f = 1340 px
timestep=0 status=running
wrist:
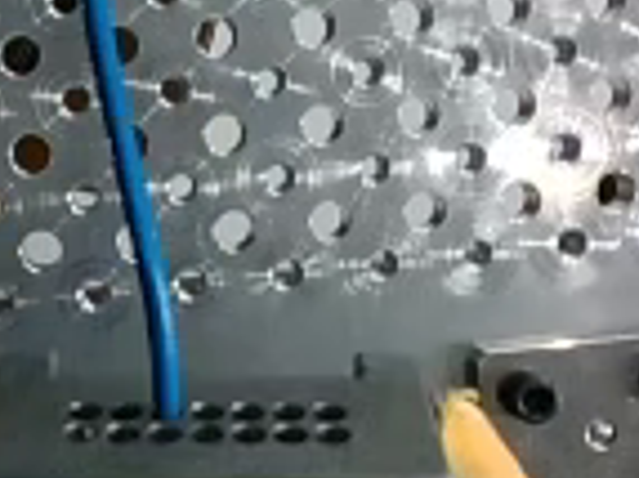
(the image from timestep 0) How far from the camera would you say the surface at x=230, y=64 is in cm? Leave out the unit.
27.2

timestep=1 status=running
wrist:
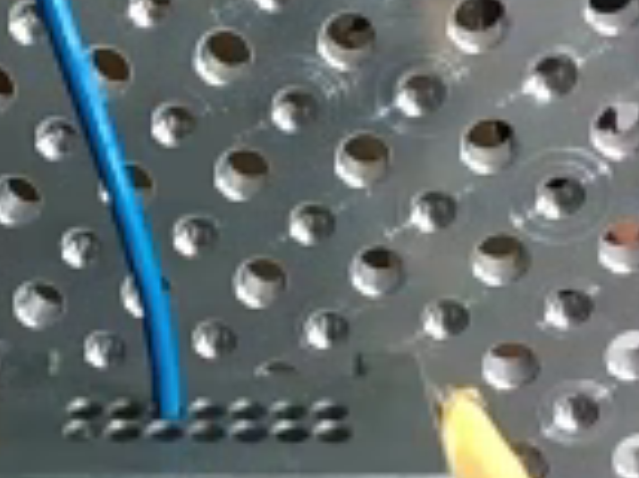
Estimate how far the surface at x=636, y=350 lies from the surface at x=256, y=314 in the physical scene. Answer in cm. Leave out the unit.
6.4

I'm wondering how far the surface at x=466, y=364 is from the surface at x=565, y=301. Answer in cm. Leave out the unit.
2.0

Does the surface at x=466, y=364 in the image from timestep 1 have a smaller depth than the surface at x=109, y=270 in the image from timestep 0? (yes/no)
yes

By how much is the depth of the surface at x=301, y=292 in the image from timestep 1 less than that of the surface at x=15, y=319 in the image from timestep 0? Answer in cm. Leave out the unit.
3.9

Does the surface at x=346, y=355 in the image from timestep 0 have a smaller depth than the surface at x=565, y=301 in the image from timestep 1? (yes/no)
no

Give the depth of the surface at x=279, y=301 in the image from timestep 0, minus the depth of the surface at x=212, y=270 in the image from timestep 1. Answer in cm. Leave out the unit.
4.9

